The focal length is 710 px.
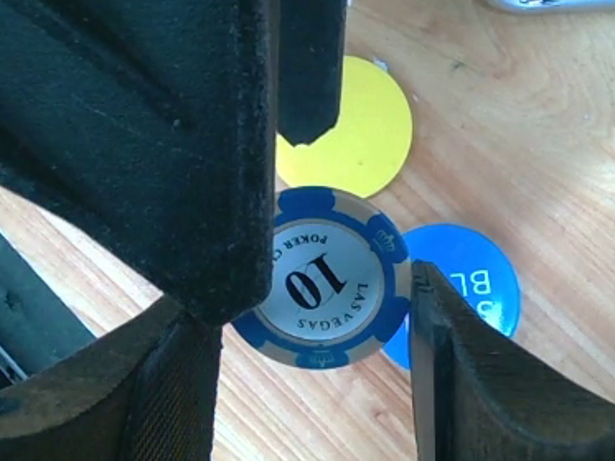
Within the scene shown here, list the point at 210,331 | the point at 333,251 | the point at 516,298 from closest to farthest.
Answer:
the point at 210,331, the point at 333,251, the point at 516,298

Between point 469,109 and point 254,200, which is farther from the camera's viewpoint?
point 469,109

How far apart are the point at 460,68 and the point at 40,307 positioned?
0.573 ft

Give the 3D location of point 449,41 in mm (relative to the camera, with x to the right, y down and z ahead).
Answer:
(48, -64, 235)

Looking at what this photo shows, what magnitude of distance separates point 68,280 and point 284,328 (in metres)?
0.134

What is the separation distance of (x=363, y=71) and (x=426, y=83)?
2.2 cm

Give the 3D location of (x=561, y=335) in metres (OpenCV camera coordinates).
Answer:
(0.083, 0.034, 0.230)

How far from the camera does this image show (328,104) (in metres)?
0.157

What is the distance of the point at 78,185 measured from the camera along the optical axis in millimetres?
94

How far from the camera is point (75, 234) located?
25.6 centimetres

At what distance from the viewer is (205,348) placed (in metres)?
0.098

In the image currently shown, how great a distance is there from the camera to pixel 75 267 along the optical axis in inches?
10.04

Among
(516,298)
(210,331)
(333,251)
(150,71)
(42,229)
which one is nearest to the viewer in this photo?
(150,71)

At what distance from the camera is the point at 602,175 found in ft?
0.746

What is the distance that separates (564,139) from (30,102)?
18.6 centimetres

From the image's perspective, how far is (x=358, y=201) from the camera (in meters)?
0.138

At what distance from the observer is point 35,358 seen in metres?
0.270

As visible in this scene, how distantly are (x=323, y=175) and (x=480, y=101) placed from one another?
2.29 inches

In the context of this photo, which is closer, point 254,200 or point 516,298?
point 254,200

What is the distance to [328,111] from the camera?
0.157 metres

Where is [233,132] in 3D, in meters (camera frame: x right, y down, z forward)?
(-0.009, -0.012, 0.090)

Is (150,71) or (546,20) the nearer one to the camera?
(150,71)

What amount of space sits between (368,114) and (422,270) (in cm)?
10.1
